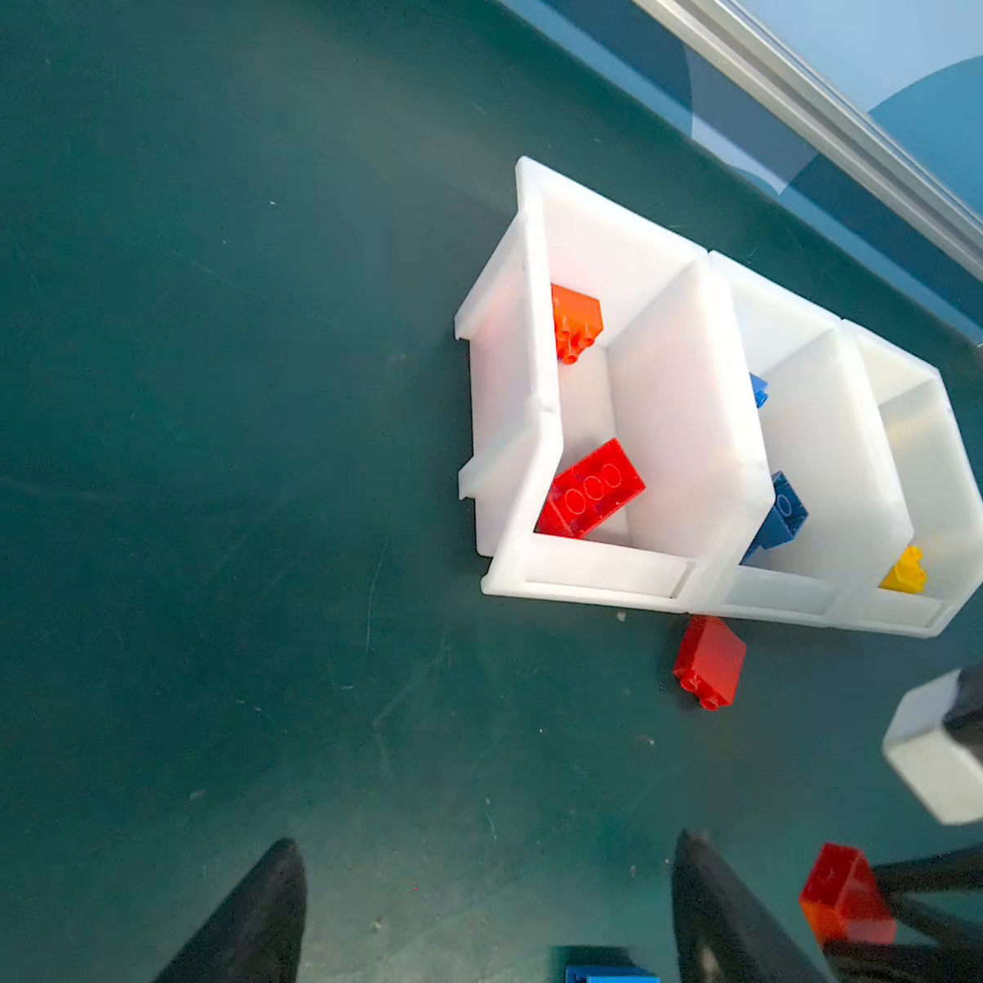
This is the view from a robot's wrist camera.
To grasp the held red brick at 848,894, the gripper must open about 3 centimeters.
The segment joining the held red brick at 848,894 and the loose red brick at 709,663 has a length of 11 centimeters.
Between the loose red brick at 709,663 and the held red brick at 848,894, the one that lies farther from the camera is the loose red brick.
